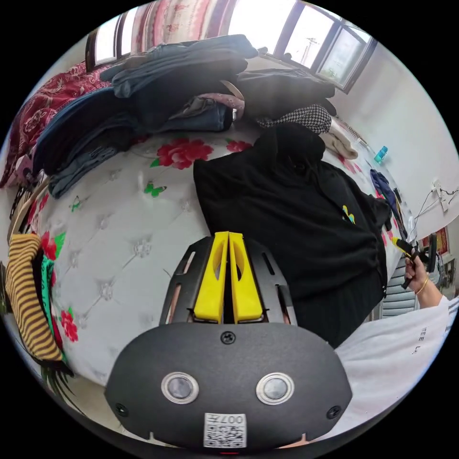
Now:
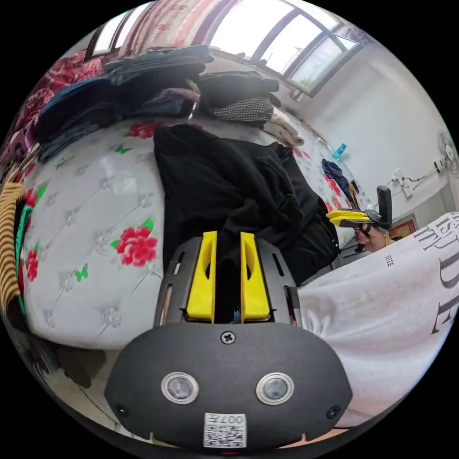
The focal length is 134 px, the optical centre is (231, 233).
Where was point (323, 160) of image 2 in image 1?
[371, 171]
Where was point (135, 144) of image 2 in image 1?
[170, 179]
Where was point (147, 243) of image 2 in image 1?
hidden
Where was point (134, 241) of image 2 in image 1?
hidden
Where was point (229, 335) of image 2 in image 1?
on the gripper
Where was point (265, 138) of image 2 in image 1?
hidden
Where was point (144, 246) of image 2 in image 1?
hidden
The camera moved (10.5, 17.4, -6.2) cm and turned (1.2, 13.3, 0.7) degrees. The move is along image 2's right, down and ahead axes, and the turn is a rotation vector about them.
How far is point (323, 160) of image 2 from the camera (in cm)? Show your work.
Same point in image 1: (371, 171)
Lens distortion: too large to triangulate
Estimated depth ≈ 98.3 cm
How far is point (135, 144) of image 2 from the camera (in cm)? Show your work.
Same point in image 1: (170, 179)
Lens distortion: too large to triangulate
Estimated depth ≈ 32.8 cm
